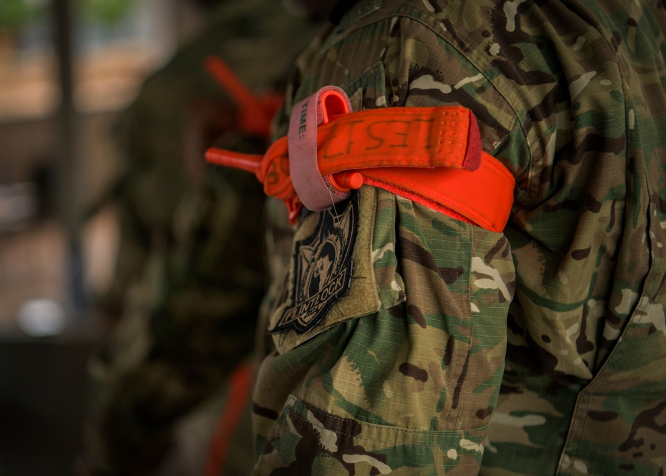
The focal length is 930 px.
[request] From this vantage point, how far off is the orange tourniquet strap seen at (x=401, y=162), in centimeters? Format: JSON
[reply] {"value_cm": 49}
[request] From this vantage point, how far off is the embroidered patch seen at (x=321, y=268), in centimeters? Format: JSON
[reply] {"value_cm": 53}
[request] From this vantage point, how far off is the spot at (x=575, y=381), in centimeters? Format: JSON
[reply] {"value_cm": 56}
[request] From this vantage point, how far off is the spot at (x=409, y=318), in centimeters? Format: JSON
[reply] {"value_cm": 50}
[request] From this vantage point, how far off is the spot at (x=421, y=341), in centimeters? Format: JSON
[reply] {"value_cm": 50}
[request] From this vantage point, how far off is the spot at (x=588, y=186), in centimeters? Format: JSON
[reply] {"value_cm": 52}
